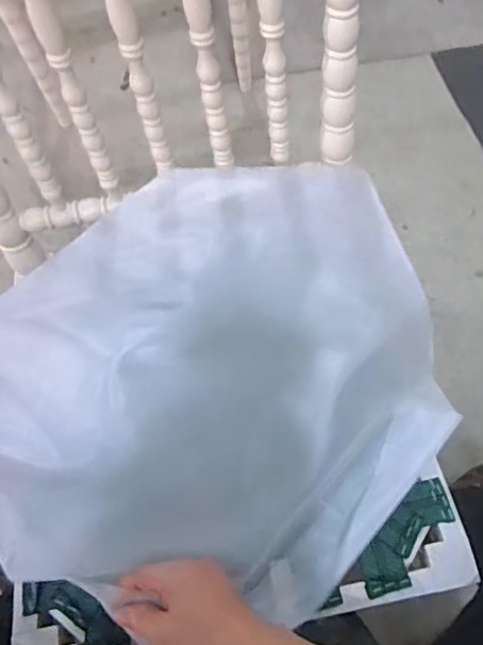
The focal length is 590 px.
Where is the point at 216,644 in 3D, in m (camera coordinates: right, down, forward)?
(-0.019, 0.257, 0.463)

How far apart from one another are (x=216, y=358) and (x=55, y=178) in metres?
0.25

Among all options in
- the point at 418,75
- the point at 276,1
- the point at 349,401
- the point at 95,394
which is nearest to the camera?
the point at 276,1

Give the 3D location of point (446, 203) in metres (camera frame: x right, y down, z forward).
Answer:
(0.446, -0.253, 1.256)

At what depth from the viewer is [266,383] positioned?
0.61 m

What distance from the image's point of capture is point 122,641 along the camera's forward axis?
587 millimetres

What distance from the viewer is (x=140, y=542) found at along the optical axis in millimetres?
570

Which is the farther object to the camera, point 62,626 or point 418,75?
point 418,75

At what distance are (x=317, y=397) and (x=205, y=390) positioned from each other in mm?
118

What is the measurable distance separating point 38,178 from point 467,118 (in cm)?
110.1

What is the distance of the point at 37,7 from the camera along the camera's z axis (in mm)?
500

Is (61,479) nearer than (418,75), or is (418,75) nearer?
(61,479)

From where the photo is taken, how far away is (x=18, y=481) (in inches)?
21.63

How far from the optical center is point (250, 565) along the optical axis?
59.2 cm

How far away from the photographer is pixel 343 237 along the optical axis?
2.007ft

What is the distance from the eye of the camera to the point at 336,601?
0.57 meters

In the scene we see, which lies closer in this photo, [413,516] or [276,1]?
[276,1]

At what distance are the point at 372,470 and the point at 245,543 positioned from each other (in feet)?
0.51

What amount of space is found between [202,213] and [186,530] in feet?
1.05

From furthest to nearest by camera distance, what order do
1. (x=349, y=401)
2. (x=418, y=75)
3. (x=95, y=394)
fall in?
(x=418, y=75), (x=349, y=401), (x=95, y=394)

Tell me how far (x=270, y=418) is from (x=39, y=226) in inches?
13.26

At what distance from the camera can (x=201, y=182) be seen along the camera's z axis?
2.064 ft

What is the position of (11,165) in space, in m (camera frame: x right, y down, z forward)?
(-0.237, -0.161, 0.644)
